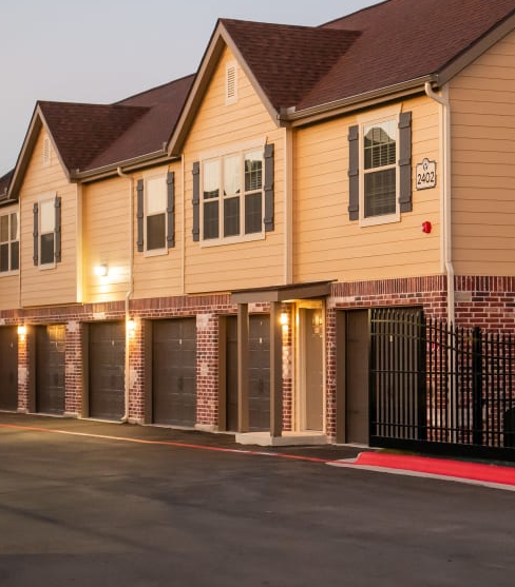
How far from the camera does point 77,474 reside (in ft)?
65.9

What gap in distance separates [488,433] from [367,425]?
146 inches

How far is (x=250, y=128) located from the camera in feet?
90.5

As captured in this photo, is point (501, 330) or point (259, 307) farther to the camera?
point (259, 307)

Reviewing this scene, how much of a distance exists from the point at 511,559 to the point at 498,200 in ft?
37.2

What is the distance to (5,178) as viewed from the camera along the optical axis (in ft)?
142

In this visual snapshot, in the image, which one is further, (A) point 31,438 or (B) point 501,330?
(A) point 31,438

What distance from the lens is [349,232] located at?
24.8 meters

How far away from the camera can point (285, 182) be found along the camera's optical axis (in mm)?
26413

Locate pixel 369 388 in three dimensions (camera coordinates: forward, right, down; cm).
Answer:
(2262, 180, 152)

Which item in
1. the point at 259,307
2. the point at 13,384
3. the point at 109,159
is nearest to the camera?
the point at 259,307

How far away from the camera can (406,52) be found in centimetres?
2475

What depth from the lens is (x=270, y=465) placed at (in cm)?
2113

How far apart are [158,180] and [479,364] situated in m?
12.7

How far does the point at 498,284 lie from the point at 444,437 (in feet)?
9.17

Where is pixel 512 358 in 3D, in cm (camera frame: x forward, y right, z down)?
(1995, 359, 92)

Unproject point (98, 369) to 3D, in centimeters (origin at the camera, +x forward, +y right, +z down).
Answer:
(3501, -395, 189)

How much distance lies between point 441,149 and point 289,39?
6650 mm

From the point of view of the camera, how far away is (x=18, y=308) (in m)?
39.2

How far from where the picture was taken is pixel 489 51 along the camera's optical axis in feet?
75.1

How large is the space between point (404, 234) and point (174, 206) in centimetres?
881

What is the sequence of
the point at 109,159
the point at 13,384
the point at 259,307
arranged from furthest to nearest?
the point at 13,384 → the point at 109,159 → the point at 259,307

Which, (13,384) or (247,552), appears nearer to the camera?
(247,552)
